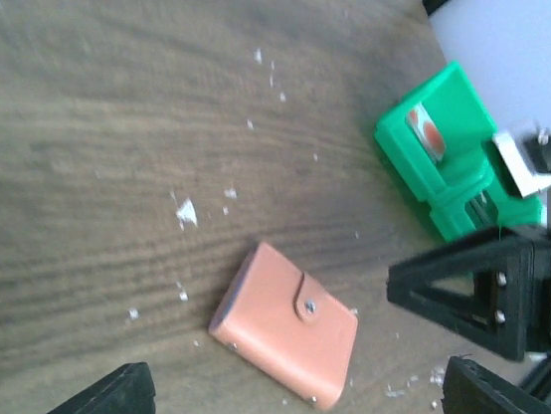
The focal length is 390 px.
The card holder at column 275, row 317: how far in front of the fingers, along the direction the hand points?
145 millimetres
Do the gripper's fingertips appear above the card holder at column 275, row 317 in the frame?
Nope
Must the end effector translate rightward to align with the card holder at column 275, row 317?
Nope
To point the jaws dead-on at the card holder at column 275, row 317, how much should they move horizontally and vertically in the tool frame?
Left 14 millimetres, down 85 millimetres
